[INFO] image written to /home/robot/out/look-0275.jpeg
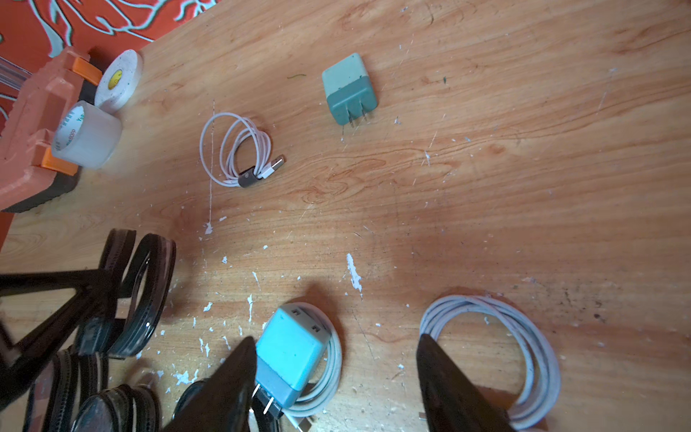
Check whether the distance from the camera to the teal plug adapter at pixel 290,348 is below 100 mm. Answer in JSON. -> {"value": false}
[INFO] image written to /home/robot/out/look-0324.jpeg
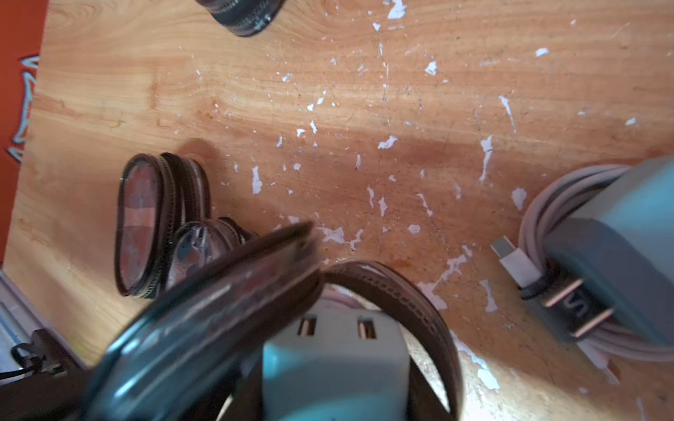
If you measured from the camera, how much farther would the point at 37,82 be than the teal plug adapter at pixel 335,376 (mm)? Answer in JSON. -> {"value_mm": 345}
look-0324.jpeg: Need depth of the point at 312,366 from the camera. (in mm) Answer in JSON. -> {"value_mm": 69}
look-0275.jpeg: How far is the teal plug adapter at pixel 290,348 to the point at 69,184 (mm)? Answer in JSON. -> {"value_mm": 519}
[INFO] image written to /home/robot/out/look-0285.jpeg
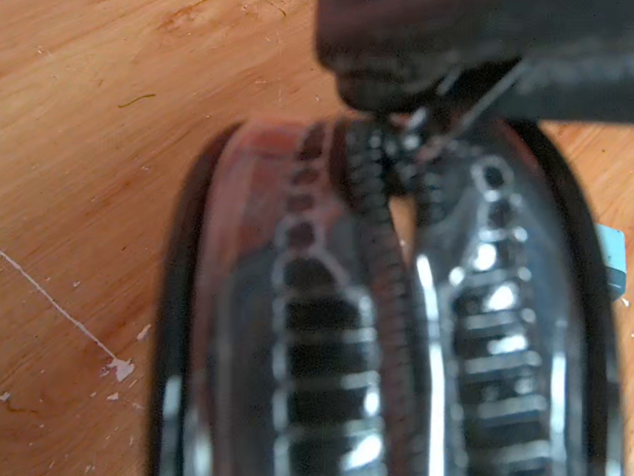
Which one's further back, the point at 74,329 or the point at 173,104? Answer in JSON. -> {"value": "point at 173,104"}
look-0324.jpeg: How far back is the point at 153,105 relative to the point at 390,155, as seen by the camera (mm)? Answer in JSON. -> {"value_mm": 112}
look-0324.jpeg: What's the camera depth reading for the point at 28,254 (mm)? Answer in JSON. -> {"value_mm": 385}
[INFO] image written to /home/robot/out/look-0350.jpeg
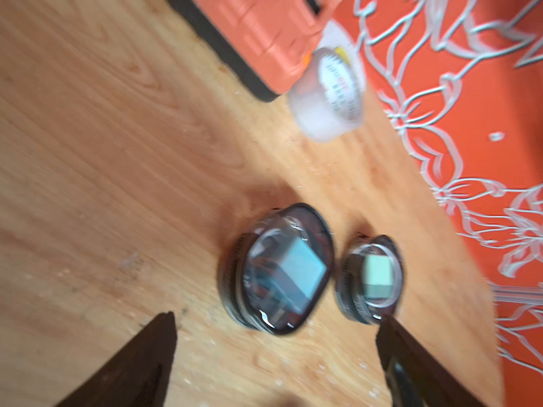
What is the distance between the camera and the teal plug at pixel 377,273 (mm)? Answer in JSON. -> {"value_mm": 264}
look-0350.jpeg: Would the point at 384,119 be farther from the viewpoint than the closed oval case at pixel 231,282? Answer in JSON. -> {"value": true}
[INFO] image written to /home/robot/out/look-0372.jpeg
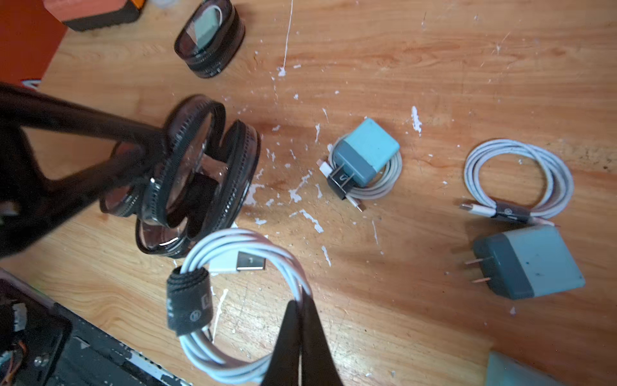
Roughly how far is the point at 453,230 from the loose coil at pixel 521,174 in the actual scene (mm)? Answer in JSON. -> {"value_mm": 72}
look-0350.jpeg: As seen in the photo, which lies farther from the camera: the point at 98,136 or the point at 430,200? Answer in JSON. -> {"value": "point at 430,200"}
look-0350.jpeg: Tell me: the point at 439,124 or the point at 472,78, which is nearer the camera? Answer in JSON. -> {"value": "point at 472,78"}
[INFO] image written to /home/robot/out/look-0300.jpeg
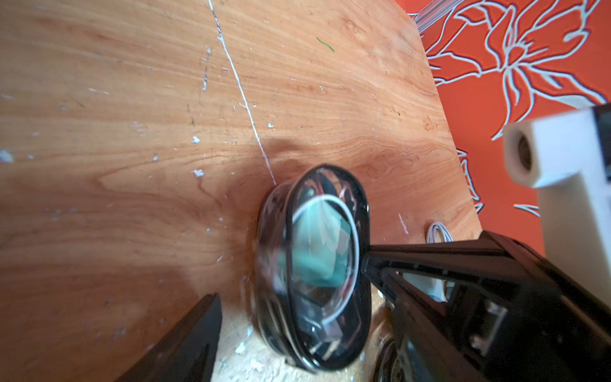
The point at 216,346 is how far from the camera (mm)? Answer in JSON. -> {"value_mm": 95}
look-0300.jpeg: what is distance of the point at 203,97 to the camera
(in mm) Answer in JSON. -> {"value_mm": 130}
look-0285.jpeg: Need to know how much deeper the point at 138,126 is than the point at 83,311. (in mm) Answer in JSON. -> {"value_mm": 60}
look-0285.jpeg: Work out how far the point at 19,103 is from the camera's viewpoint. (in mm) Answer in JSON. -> {"value_mm": 392}
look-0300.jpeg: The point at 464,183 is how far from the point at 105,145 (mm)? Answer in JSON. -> {"value_mm": 602}
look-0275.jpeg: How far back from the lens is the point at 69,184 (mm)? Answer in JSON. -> {"value_mm": 417}
